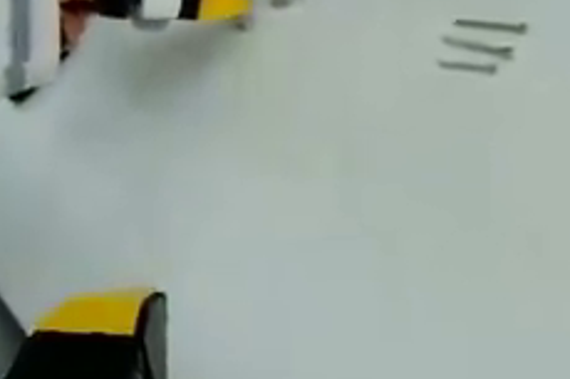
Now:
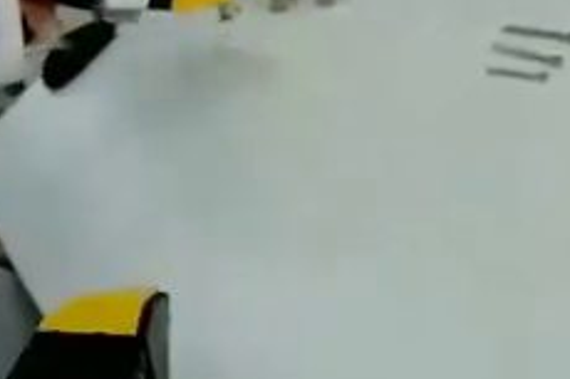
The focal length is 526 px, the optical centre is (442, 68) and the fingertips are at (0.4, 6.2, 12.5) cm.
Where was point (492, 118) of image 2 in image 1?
[451, 113]
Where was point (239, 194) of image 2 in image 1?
[210, 195]
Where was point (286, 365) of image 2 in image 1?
[268, 364]
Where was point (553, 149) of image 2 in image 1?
[510, 140]
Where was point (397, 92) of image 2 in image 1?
[356, 89]
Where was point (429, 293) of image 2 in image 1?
[399, 286]
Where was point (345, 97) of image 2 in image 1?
[306, 96]
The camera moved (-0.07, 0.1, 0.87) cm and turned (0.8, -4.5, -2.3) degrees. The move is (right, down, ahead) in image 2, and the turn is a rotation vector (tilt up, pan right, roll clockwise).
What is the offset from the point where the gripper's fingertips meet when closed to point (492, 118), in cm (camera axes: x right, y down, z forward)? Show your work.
Same point in image 1: (451, 113)
Lens distortion: small
With the camera's turn undone = (451, 113) rotated by (-0.8, 4.5, 2.3) degrees = (491, 122)
Parallax in y = 122 - 118 = 4 px, too small to triangulate
Depth by eye ≈ 28.9 cm
Right of the camera = (x - centre x) * depth / focal length = (492 - 442) * 28.9 / 526 = 2.7 cm
Down from the camera = (y - centre y) * depth / focal length = (118 - 68) * 28.9 / 526 = 2.7 cm
From the fingertips = (right, down, depth) - fingertips = (2.7, 2.7, 28.9) - (0.4, 6.2, 12.5) = (2.3, -3.5, 16.4) cm
Would closing now pinch that exact spot? no
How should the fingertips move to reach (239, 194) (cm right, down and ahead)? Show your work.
Same point in image 1: (210, 195)
Lens distortion: too large to triangulate
Depth by eye ≈ 28.5 cm
Right of the camera ≈ -11.9 cm
Down from the camera ≈ 7.4 cm
From the fingertips = (right, down, depth) - fingertips = (-11.9, 7.4, 28.5) - (0.4, 6.2, 12.5) = (-12.3, 1.2, 16.0) cm
Would closing now pinch that exact spot? no
